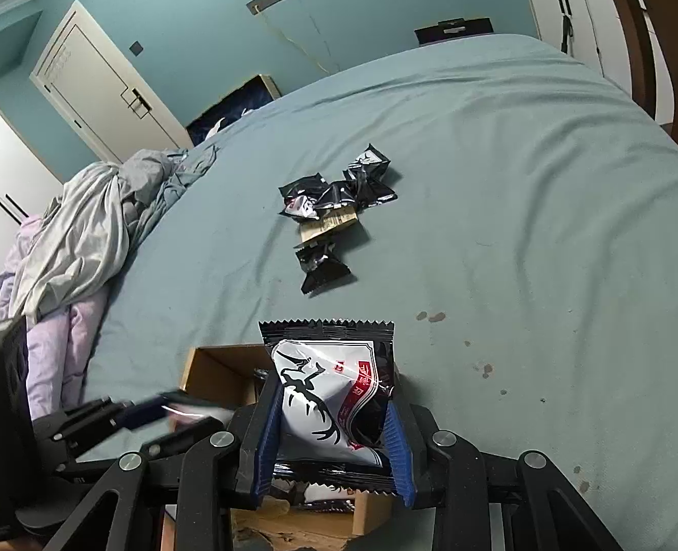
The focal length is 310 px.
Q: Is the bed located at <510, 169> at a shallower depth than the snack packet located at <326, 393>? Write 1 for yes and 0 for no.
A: 0
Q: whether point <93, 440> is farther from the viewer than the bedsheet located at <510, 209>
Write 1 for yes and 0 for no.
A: 0
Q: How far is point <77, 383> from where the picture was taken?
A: 468 millimeters
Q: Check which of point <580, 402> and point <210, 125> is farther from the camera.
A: point <210, 125>
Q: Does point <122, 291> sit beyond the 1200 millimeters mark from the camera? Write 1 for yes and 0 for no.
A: 0
